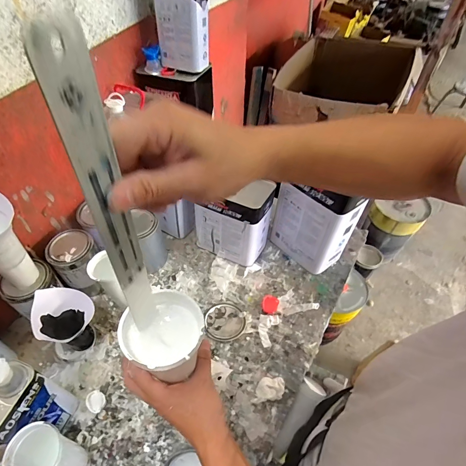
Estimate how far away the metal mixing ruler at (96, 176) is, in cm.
23.2
